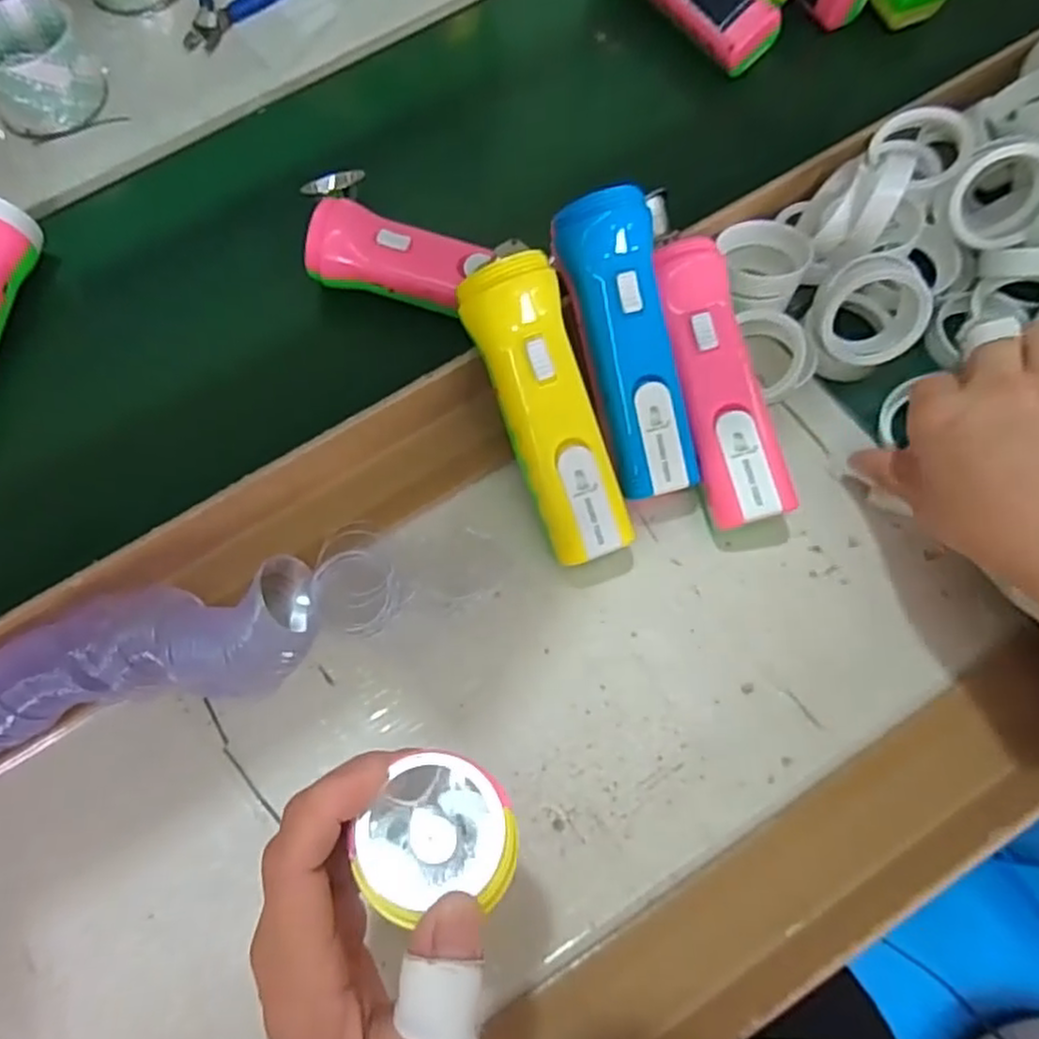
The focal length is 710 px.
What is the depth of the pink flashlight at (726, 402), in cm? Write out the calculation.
Edges: (675, 238), (757, 523)
Actual span ≈ 16.4 cm
Span in pixels = √((757 - 675)² + (523 - 238)²) = 297 px
Depth = focal length × actual span / span in pixels = 710 × 16.4 / 297 = 39.2 cm
